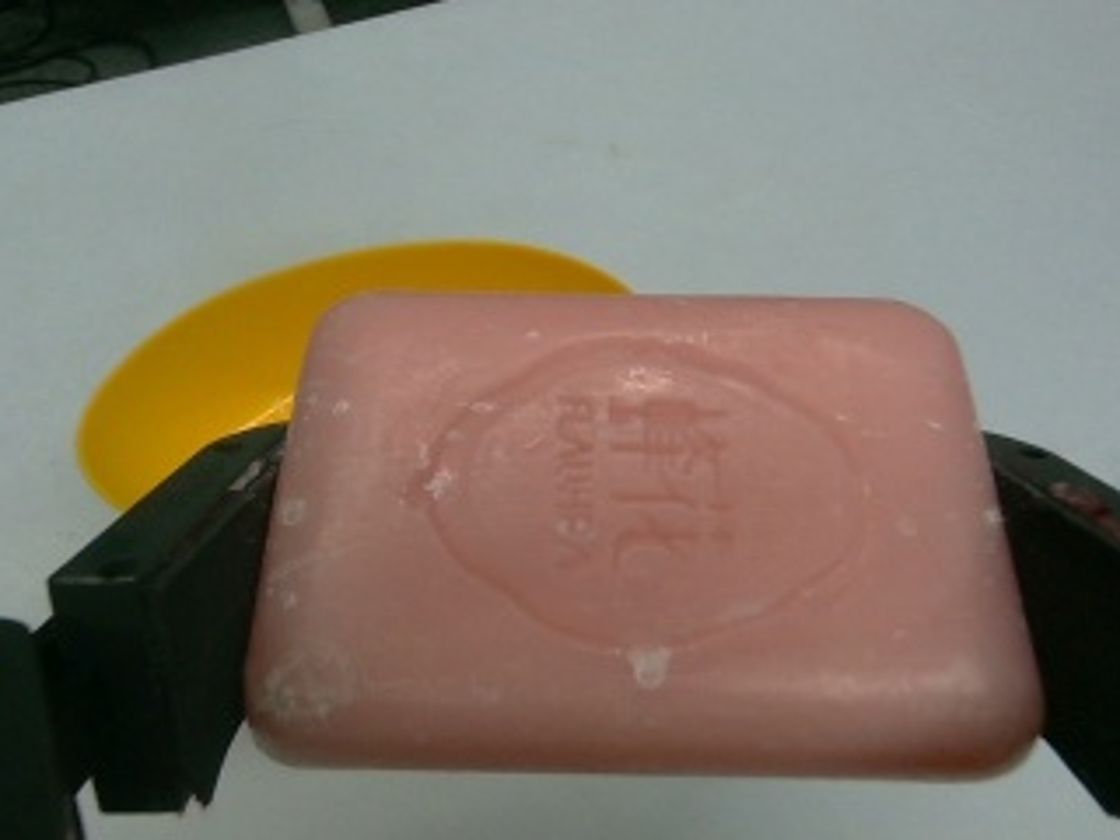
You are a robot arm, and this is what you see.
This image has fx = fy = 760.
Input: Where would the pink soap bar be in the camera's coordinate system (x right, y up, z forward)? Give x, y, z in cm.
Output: (1.0, -1.3, 7.3)
